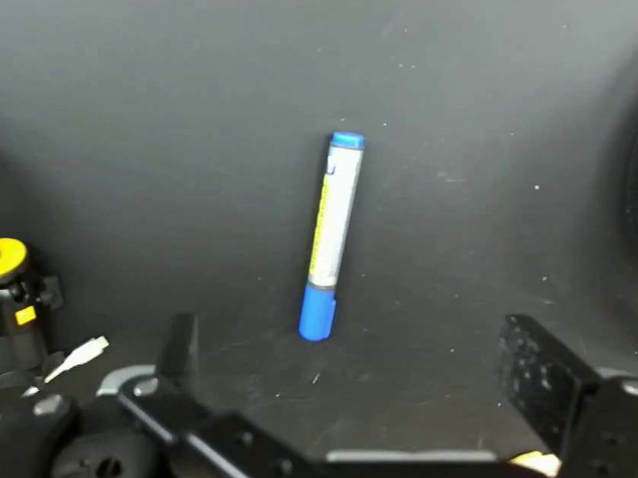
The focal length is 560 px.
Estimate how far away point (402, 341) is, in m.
0.367
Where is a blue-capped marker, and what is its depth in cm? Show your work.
Position in the image: (333, 234)
Opposite edges: (311, 340), (348, 133)
Span in the image = √((348 - 311)² + (340 - 133)²) = 210 px
Physical span ≈ 12.9 cm
Depth = focal length · physical span / span in the image = 560 · 12.9 / 210 = 34.4 cm
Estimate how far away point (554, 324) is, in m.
0.359
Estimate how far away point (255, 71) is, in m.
0.309
